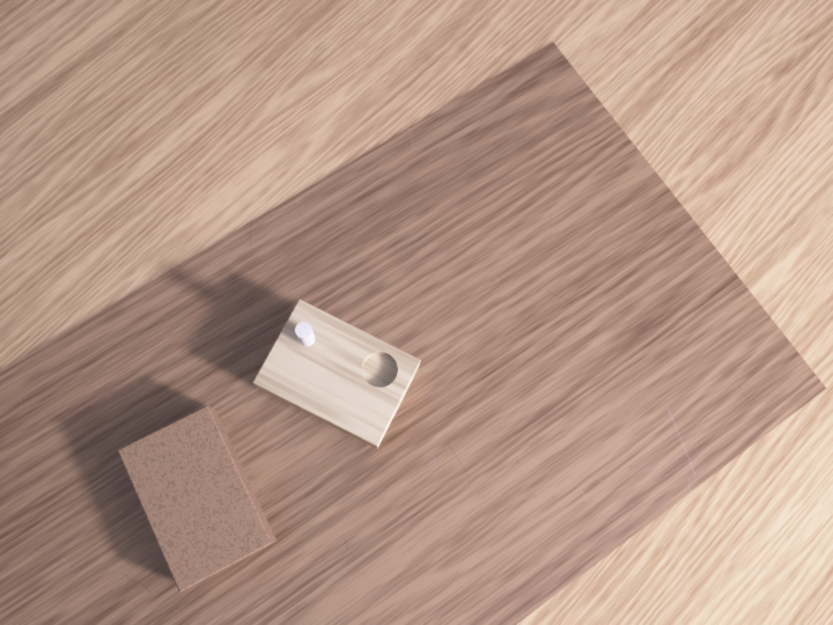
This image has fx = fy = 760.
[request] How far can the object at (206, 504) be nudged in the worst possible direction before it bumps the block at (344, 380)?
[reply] 3.1 cm
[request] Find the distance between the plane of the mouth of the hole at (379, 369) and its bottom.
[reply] 0.7 cm
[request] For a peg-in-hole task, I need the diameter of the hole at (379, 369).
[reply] 2.3 cm
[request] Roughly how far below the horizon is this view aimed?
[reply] 76°
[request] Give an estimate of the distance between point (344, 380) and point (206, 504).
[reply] 11.2 cm
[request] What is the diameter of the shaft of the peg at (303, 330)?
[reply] 1.0 cm
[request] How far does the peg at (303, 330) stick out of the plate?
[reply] 2.6 cm
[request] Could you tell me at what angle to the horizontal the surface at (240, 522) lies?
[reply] 0°
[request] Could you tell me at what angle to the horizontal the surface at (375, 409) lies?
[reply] 0°
